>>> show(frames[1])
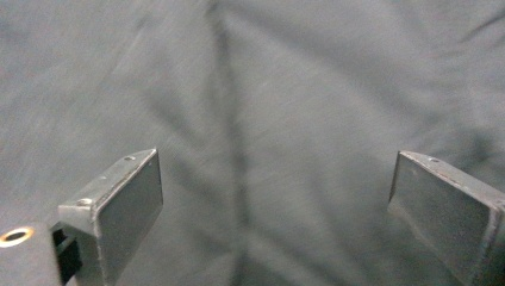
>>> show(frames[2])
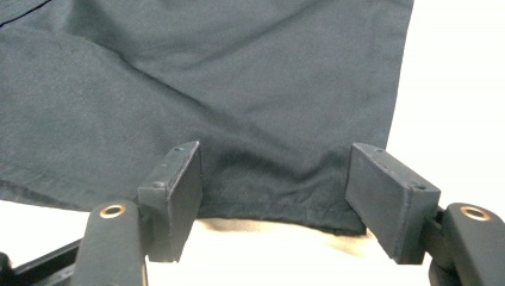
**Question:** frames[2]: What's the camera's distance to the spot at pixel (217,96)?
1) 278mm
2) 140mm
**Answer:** 2

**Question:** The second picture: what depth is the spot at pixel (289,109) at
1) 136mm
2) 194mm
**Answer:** 1

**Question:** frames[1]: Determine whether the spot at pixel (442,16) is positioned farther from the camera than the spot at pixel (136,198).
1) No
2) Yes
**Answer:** 2

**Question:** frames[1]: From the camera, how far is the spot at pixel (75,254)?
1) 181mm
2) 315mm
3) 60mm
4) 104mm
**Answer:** 3

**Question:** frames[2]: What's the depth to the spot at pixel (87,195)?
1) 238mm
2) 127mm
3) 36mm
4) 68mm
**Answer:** 2

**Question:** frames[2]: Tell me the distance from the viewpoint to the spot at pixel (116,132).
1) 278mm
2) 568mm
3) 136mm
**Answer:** 3

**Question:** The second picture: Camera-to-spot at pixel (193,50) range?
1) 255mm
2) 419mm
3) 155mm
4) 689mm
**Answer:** 3

